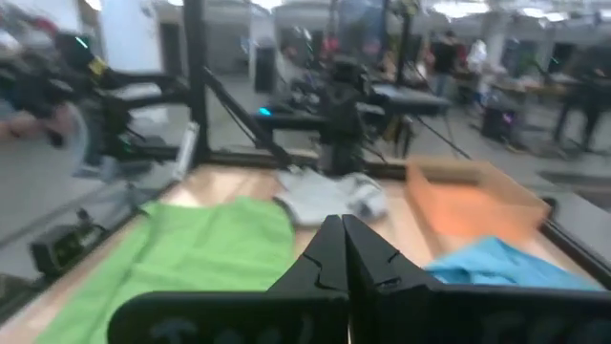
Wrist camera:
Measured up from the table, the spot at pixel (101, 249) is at 0 cm.
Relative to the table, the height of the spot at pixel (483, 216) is 4 cm.
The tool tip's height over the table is 22 cm.
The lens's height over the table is 28 cm.
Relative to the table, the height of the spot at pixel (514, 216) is 4 cm.
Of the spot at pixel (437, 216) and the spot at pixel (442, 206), the spot at pixel (442, 206) is higher.
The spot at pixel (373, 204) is 3 cm above the table.
